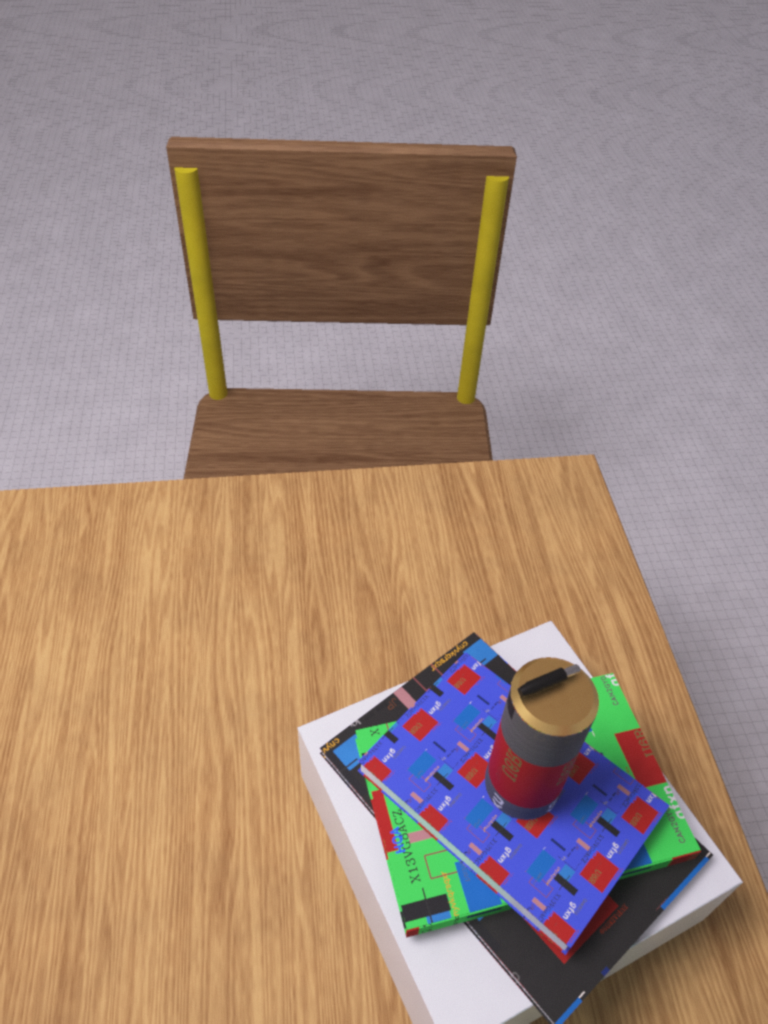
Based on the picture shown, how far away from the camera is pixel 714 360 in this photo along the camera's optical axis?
2.148 metres

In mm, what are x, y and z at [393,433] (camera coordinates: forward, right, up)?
(1266, 14, 116)

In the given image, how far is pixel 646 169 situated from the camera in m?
2.797

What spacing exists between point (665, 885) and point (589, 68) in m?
3.416

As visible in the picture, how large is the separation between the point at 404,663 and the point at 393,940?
0.282 meters

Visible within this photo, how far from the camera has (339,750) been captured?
661mm

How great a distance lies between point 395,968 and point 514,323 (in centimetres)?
182.6

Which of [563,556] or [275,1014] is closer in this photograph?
[275,1014]

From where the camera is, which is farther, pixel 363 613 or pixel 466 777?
pixel 363 613

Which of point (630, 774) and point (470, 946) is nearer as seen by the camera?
point (470, 946)

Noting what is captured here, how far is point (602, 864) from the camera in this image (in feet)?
1.899

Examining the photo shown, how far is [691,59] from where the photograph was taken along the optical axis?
3416 millimetres

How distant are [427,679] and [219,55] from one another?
3254 millimetres

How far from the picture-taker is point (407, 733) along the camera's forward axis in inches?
25.08

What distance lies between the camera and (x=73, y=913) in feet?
2.203

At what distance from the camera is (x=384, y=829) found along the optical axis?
1.990 feet

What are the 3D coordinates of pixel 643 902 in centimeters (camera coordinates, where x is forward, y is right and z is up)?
(59.5, 18.0, -27.1)

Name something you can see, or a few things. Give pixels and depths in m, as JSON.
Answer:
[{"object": "plug", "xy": [547, 680], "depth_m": 0.508}]
